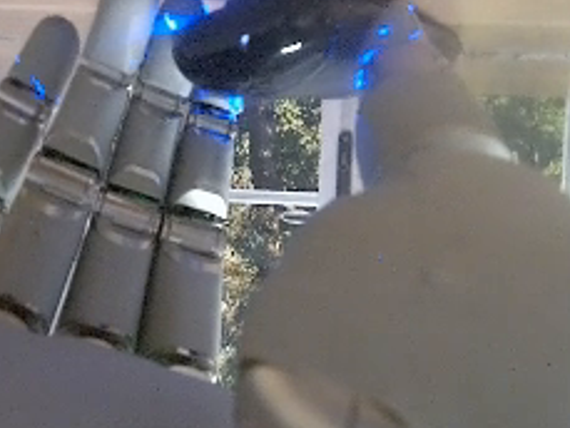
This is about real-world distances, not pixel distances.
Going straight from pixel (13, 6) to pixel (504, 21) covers seven inches.
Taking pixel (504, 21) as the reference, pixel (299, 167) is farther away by fourteen inches.
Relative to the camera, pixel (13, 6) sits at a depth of eight inches.
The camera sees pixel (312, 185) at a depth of twenty-two inches.
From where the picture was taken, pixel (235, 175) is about twenty-two inches away.
